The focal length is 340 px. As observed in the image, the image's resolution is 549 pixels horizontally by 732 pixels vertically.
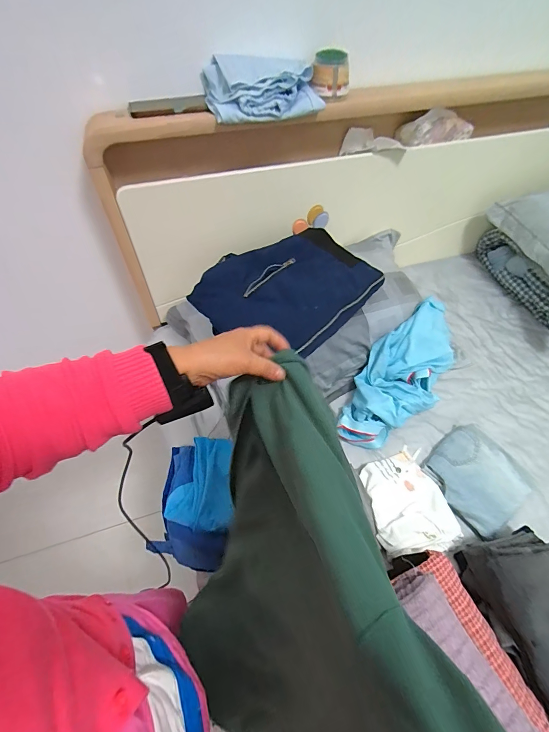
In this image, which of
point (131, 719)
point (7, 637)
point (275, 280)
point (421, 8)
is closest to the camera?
point (7, 637)

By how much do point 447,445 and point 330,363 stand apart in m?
0.33

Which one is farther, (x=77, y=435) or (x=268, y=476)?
(x=268, y=476)

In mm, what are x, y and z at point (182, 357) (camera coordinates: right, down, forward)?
(-99, -10, 367)

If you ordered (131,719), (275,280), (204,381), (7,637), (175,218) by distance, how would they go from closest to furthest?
1. (7,637)
2. (131,719)
3. (204,381)
4. (275,280)
5. (175,218)

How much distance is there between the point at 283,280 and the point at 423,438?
503mm

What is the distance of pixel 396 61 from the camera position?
1087 millimetres

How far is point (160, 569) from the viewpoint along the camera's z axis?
110.6 centimetres

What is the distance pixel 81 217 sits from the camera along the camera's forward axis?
2.809 ft

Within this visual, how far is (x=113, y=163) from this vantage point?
753mm

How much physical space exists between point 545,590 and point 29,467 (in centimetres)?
71.6

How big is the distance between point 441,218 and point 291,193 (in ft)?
1.79

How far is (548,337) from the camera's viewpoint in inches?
40.93

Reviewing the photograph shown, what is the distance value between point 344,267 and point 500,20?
3.388ft

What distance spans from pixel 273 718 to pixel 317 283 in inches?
27.77

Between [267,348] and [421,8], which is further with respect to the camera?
[421,8]

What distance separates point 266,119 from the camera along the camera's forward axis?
2.347 ft

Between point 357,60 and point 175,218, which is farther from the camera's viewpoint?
point 357,60

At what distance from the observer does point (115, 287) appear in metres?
1.01

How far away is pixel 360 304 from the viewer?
2.610ft

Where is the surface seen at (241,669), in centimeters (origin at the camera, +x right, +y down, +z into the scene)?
(-4.3, 39.4, 44.0)

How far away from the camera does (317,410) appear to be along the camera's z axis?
1.317ft

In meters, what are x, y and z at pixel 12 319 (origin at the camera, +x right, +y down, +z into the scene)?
(-0.791, -0.141, 1.026)
